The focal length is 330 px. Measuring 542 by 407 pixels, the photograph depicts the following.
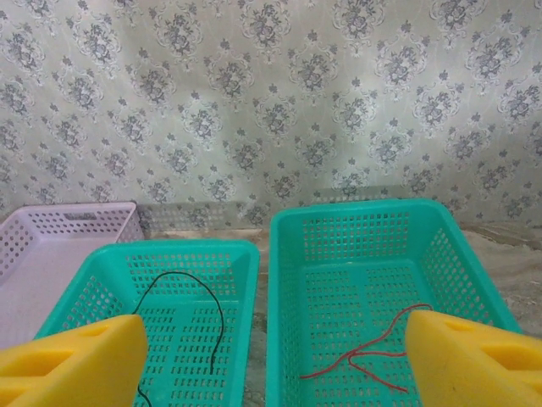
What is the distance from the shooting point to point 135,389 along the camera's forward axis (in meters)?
0.090

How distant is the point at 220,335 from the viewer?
1.560 feet

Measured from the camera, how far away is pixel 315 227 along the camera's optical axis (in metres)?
0.524

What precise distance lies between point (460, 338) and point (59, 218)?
0.748 metres

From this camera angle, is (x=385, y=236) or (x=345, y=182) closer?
(x=385, y=236)

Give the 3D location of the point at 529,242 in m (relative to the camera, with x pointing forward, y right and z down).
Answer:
(0.549, 0.432, 0.065)

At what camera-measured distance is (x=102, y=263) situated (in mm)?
495

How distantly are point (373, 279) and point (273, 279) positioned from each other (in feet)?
0.625

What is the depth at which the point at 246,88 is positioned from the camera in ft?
1.555

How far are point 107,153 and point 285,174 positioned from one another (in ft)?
1.004

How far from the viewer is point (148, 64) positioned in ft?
1.513

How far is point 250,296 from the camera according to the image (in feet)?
1.326

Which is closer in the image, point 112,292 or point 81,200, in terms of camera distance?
point 112,292

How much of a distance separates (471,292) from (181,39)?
0.490 m

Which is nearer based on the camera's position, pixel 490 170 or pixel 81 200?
pixel 490 170

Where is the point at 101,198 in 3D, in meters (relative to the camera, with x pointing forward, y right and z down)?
(0.631, -0.328, -0.010)

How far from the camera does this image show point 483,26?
40.2 cm
